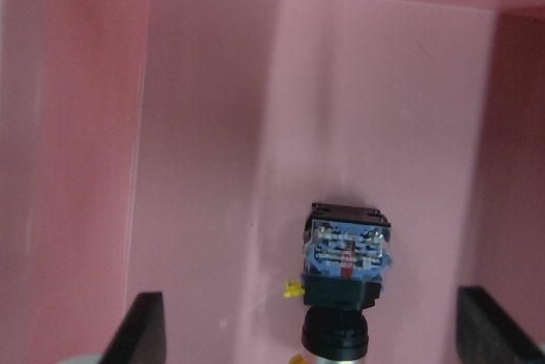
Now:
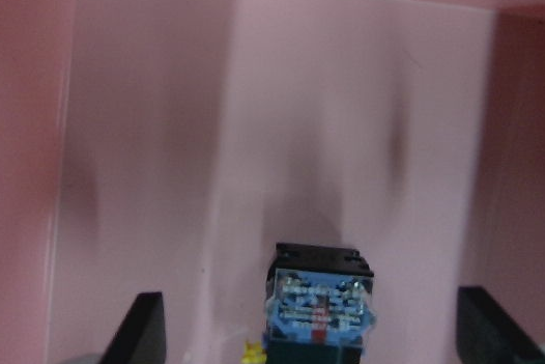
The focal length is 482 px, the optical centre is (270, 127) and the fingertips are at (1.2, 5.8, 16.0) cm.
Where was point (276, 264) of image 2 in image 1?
[312, 217]
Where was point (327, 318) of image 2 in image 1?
[353, 259]
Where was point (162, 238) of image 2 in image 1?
[218, 198]
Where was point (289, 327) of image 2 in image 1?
[323, 265]
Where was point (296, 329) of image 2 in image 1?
[329, 267]
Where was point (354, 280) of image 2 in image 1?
[375, 229]
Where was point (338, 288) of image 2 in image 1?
[362, 236]
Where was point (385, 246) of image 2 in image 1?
[401, 206]
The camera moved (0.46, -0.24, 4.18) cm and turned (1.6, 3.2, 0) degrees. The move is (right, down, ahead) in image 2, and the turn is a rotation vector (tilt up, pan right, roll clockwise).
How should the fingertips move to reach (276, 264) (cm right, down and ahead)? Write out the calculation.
Same point in image 1: (312, 217)
Lens distortion: small
Without the rotation = (312, 217) rotated by (-1.6, -3.2, 0) degrees = (285, 231)
Disparity in y = 231 − 264 = -33 px
Pixels from centre = 231 − 127 = 104 px
Depth = (focal length × move down − pixels from centre × move ahead) ÷ disparity = (482 × (-0.24) − 104 × 4.18) ÷ (-33) = (-115.68 − 434.72) ÷ (-33) = -550.4 ÷ (-33) = 16.7 cm
Right of the camera = (x − centre x) × depth ÷ focal length = (276 − 270) × 16.7 ÷ 482 = 0.2 cm
Down from the camera = (y − centre y) × depth ÷ focal length = (264 − 127) × 16.7 ÷ 482 = 4.7 cm
Offset = (right, down, depth) − fingertips = (0.2, 4.7, 16.7) − (1.2, 5.8, 16.0) = (-1.0, -1.1, 0.7) cm
Is that point where the fingertips would close? maybe
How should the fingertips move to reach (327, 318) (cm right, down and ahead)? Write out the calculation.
Same point in image 1: (353, 259)
Lens distortion: small
Without the rotation = (353, 259) rotated by (-1.6, -3.2, 0) degrees = (326, 272)
Disparity in y = 272 − 318 = -46 px
Pixels from centre = 272 − 127 = 145 px
Depth = (focal length × move down − pixels from centre × move ahead) ÷ disparity = (482 × (-0.24) − 145 × 4.18) ÷ (-46) = (-115.68 − 606.1) ÷ (-46) = -721.78 ÷ (-46) = 15.7 cm
Right of the camera = (x − centre x) × depth ÷ focal length = (327 − 270) × 15.7 ÷ 482 = 1.9 cm
Down from the camera = (y − centre y) × depth ÷ focal length = (318 − 127) × 15.7 ÷ 482 = 6.2 cm
Offset = (right, down, depth) − fingertips = (1.9, 6.2, 15.7) − (1.2, 5.8, 16.0) = (0.7, 0.4, -0.3) cm
Is that point where the fingertips would close? yes
